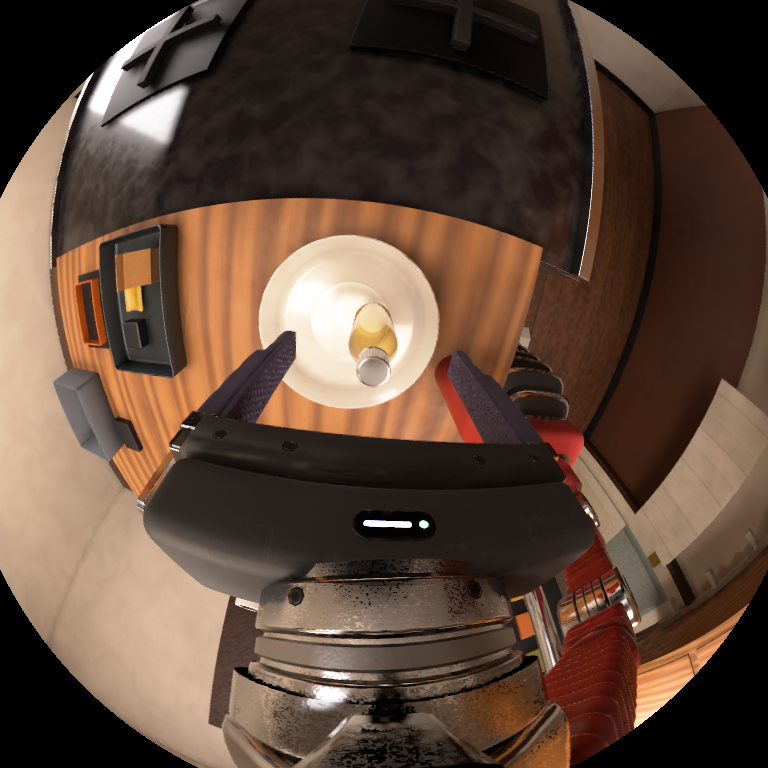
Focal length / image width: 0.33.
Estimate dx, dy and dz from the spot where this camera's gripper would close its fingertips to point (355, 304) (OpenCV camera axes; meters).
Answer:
(-0.029, -0.078, 0.115)

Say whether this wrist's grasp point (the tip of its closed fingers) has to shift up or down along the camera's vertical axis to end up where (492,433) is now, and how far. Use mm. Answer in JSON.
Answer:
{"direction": "down", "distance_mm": 52}

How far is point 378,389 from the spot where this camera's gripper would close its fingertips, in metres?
0.150

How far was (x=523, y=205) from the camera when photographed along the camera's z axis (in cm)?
27.7

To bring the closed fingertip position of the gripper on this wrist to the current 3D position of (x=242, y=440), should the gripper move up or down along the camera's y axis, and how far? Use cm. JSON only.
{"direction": "down", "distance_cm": 4.2}

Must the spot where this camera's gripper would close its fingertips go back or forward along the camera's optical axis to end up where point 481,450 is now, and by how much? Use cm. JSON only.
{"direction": "back", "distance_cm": 12.6}

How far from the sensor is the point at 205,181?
0.232m

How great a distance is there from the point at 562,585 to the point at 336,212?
6.829 feet

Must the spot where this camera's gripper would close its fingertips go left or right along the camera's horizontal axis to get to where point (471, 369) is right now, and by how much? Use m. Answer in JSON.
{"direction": "right", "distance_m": 0.069}

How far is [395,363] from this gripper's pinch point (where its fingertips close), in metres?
0.148

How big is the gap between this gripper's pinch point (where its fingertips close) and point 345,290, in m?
0.147

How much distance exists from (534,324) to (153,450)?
5.738 ft

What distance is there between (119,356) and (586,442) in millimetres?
2631

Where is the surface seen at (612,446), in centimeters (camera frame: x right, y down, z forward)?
(178.9, 48.9, 140.7)

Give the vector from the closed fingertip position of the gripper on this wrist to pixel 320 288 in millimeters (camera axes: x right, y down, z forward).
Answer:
(-73, -97, 100)

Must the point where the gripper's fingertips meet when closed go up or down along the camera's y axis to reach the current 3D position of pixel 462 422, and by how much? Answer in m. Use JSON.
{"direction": "down", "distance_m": 0.065}

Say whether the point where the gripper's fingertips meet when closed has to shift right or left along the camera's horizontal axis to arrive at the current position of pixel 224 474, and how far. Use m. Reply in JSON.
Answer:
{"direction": "left", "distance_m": 0.034}

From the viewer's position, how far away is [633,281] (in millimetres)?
1112

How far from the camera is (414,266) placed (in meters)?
0.261

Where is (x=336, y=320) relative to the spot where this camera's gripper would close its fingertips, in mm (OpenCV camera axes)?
(-55, -59, 124)
